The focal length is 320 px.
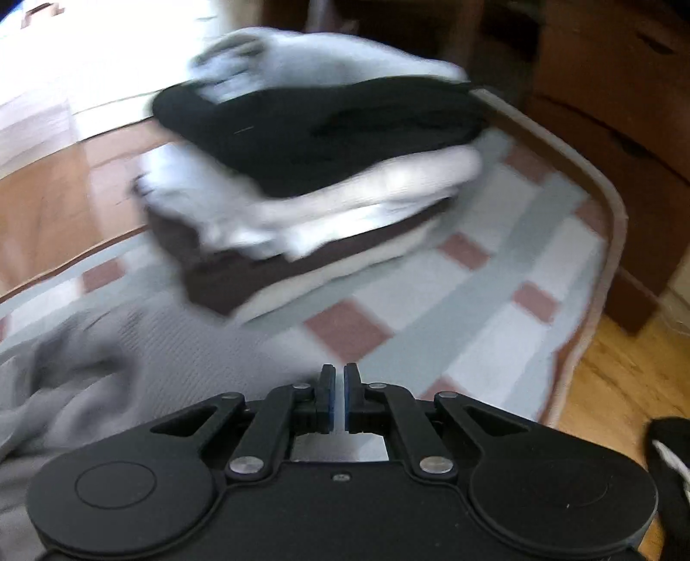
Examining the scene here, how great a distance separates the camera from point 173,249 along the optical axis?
9.58 inches

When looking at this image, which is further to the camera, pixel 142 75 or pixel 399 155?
pixel 142 75

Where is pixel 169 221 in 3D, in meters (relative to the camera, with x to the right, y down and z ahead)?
(-0.162, -0.072, 0.270)

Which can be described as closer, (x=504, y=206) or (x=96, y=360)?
(x=96, y=360)

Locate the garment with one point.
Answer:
(86, 388)

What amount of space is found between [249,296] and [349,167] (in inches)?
5.26

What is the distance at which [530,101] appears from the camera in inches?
16.53

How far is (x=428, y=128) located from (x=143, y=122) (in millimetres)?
1213

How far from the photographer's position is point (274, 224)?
0.225 m

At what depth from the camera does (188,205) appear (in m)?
0.244

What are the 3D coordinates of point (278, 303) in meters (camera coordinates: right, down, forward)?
(-0.059, 0.005, 0.305)

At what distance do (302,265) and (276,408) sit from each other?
215 mm

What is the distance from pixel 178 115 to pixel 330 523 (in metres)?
0.308

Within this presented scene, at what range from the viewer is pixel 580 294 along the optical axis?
0.326 m

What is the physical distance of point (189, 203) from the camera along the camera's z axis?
0.801 feet

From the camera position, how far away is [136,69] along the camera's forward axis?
88.3 cm

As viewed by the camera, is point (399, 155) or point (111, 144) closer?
point (399, 155)

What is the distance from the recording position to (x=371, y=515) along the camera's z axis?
44 mm
